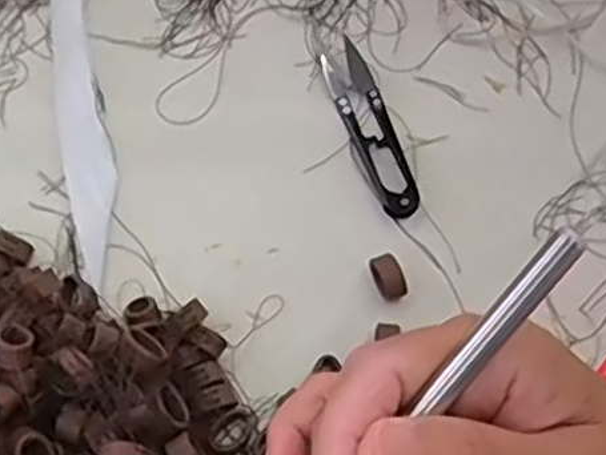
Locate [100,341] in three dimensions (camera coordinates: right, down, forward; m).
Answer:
(-0.078, 0.044, 0.321)

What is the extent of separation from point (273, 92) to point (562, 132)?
0.473 ft

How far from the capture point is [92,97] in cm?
41.2

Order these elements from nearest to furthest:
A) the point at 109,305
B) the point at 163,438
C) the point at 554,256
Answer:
the point at 554,256, the point at 163,438, the point at 109,305

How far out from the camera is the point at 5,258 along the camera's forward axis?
36.7 centimetres

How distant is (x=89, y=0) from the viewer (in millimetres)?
447

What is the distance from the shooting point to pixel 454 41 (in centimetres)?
44.7

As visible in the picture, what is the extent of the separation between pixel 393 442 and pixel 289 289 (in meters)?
0.174

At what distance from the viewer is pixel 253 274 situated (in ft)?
1.258

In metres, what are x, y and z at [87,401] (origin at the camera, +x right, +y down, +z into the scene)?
(-0.079, 0.063, 0.301)

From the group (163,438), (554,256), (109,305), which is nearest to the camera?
(554,256)

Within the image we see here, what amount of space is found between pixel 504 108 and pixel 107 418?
0.250 meters

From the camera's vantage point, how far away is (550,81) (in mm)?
440

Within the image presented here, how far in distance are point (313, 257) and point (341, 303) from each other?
26 millimetres

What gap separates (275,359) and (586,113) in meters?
0.202

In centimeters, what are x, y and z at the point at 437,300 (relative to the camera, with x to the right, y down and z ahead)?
(6.0, 3.3, 38.0)

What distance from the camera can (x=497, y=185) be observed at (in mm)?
408

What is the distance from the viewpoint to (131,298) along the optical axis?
1.202 feet

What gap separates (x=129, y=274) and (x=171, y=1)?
156mm

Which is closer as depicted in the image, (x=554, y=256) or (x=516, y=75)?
(x=554, y=256)

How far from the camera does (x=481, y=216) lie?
15.80 inches

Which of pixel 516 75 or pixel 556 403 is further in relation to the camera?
pixel 516 75
